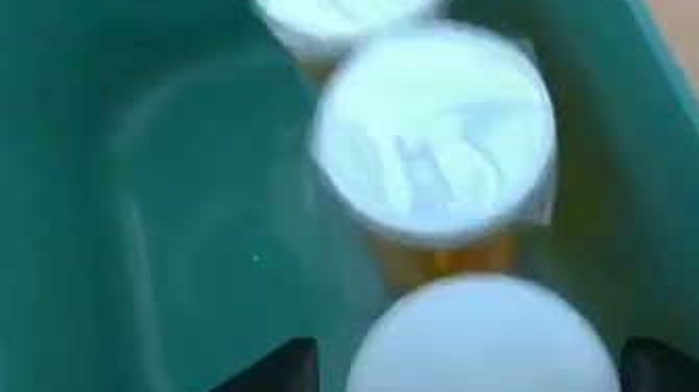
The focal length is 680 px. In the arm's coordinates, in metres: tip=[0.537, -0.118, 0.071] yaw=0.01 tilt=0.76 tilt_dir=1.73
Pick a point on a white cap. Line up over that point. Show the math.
White cap: at (480, 386)
Going straight down, the gripper lands at: (469, 362)
Offset right in the picture ≈ 0.002 m
Offset up in the picture ≈ -0.004 m
Picture right, in the arm's axes = (cos(yaw), sin(yaw)) = (cos(0.01), sin(0.01)) = (1.000, 0.010)
Picture up, in the arm's axes = (-sin(yaw), cos(yaw)) = (-0.010, 1.000)
Move = offset right · picture right + offset up · picture up = 0.002 · (1.000, 0.010) + (-0.004) · (-0.010, 1.000) = (0.002, -0.004) m
New position = tip + move = (0.537, -0.118) + (0.002, -0.004) = (0.539, -0.122) m
Distance to move = √(0.002² + (-0.004)²) = 0.004 m
Lined up to begin with (within 0.02 m)? 0.004 < 0.02, so yes
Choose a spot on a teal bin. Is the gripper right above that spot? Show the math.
Teal bin: at (172, 247)
Going straight down, the gripper lands at: (469, 362)
Offset right in the picture ≈ -0.089 m
Offset up in the picture ≈ 0.052 m
Picture right, in the arm's axes = (cos(yaw), sin(yaw)) = (cos(0.01), sin(0.01)) = (1.000, 0.010)
Picture up, in the arm's axes = (-sin(yaw), cos(yaw)) = (-0.010, 1.000)
Move = offset right · picture right + offset up · picture up = -0.089 · (1.000, 0.010) + 0.052 · (-0.010, 1.000) = (-0.090, 0.051) m
New position = tip + move = (0.537, -0.118) + (-0.090, 0.051) = (0.447, -0.067) m
Distance to move = √((-0.090)² + 0.051²) = 0.103 m
Lined up (within 0.02 m)? 0.103 ≥ 0.02, so no
